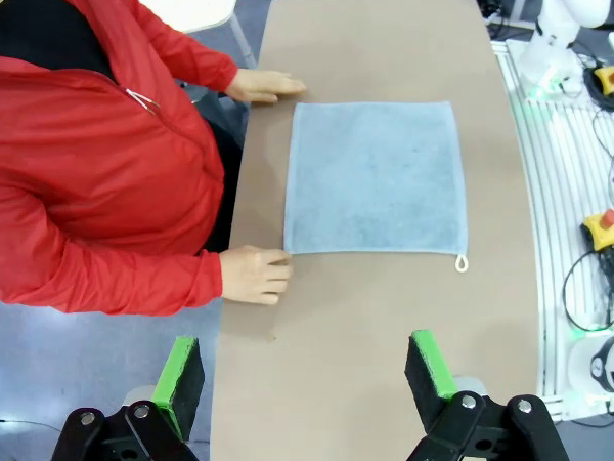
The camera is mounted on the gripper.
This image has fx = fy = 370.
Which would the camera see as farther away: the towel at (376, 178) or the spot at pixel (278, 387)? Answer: towel at (376, 178)
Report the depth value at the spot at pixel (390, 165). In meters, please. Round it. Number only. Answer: 0.72
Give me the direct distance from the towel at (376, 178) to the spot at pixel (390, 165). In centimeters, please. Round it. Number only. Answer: 4
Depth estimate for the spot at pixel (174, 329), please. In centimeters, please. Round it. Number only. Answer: 163
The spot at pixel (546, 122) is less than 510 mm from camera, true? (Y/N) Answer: N
